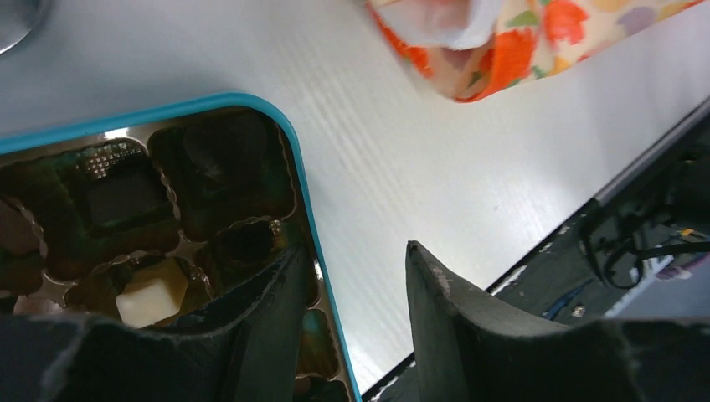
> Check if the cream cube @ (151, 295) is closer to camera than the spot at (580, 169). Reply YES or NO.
YES
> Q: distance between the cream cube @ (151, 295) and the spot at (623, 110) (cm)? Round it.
31 cm
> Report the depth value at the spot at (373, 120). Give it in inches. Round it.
8 in
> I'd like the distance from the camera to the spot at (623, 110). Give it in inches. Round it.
10 in
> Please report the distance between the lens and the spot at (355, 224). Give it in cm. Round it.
21 cm
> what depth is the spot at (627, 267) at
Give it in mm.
302 mm
